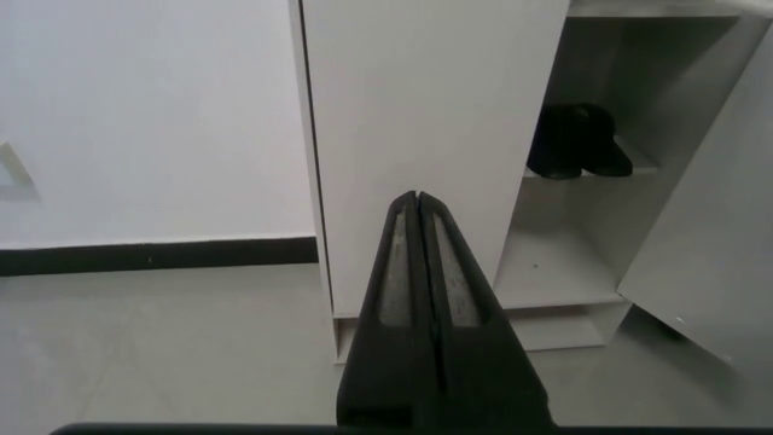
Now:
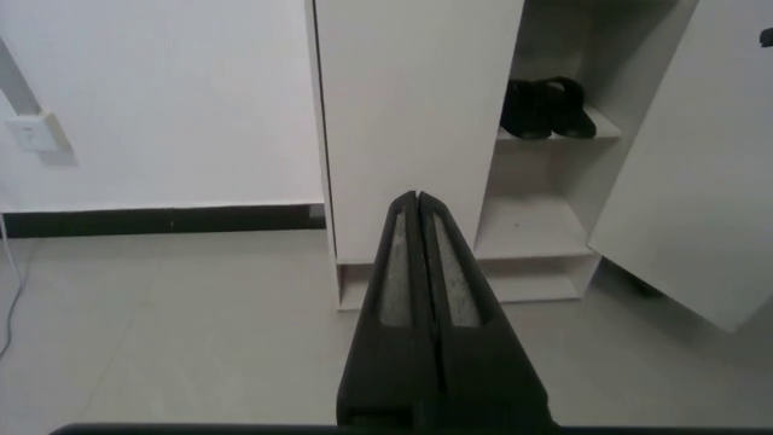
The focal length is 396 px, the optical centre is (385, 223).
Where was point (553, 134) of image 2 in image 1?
[584, 172]
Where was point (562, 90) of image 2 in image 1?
[586, 117]
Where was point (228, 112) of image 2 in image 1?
[209, 141]
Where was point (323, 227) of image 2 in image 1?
[318, 262]
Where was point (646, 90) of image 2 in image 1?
[695, 122]
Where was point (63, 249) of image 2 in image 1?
[27, 290]
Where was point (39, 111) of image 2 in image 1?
out of view
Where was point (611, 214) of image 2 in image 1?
[648, 261]
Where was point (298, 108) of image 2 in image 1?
[289, 135]
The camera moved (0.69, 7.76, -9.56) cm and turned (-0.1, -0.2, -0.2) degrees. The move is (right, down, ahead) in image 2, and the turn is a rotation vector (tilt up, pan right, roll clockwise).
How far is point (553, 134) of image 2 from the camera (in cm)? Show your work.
Same point in image 1: (584, 172)
Lens distortion: small
Without the rotation = (584, 172) rotated by (0.1, 0.2, 0.2) degrees = (586, 172)
Shift in y = 172 - 134 = 38 px
Pixels from centre = 172 - 223 = -51 px
Depth = (focal length * move down - pixels from centre * move ahead) / shift = (396 * 7.76 - (-51) * (-9.56)) / 38 = (3072.96 - 487.56) / 38 = 2585.4 / 38 = 68.0 cm
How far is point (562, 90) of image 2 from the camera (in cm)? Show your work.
Same point in image 1: (586, 117)
Lens distortion: small
Without the rotation = (586, 117) rotated by (0.1, 0.2, 0.2) degrees = (588, 117)
Shift in y = 117 - 90 = 27 px
Pixels from centre = 117 - 223 = -106 px
Depth = (focal length * move down - pixels from centre * move ahead) / shift = (396 * 7.76 - (-106) * (-9.56)) / 27 = (3072.96 - 1013.36) / 27 = 2059.6 / 27 = 76.3 cm
